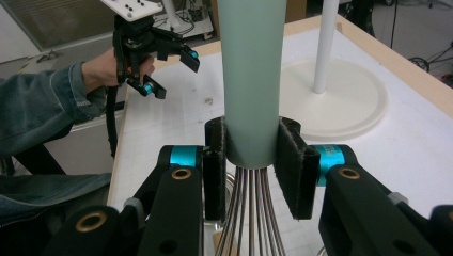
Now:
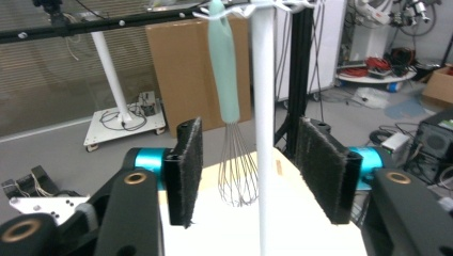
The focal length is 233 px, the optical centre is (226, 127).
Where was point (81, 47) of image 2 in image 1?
out of view
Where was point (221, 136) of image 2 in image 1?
hidden
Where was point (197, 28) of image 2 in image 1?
out of view
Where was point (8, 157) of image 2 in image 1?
[77, 58]
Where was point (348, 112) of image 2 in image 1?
[429, 17]
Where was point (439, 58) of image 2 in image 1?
out of view
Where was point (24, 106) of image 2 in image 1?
[82, 11]
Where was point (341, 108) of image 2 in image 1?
[420, 12]
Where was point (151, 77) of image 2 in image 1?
out of view
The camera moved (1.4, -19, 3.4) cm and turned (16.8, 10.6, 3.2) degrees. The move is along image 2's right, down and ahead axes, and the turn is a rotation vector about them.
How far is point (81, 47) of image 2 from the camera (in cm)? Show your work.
Same point in image 1: out of view, so can't triangulate
Depth by eye ≈ 211.9 cm
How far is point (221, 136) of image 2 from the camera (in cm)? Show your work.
Same point in image 1: hidden, so can't triangulate
Depth by eye ≈ 195.8 cm
